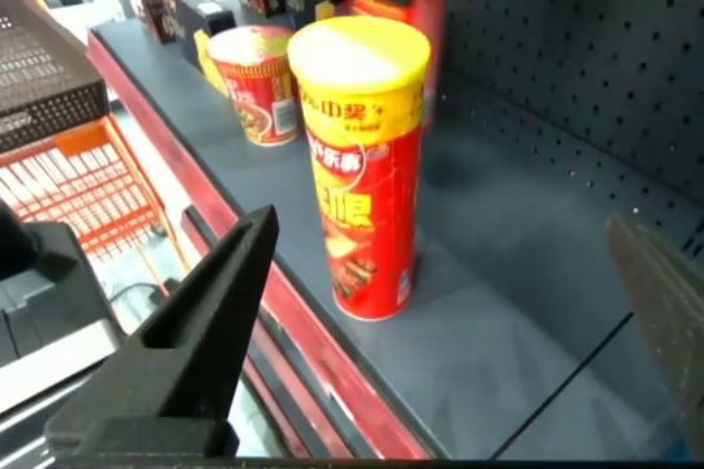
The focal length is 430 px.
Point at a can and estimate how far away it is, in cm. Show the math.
Pixel: (249, 47)
Edge pixels: (248, 26), (257, 144)
Apparent span = √((257 − 248)² + (144 − 26)²) = 118 px
Actual span ≈ 12.8 cm
Depth = focal length × actual span / apparent span = 430 × 12.8 / 118 = 46.6 cm
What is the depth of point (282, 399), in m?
1.03
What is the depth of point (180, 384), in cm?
7.0
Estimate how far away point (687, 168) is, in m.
0.37
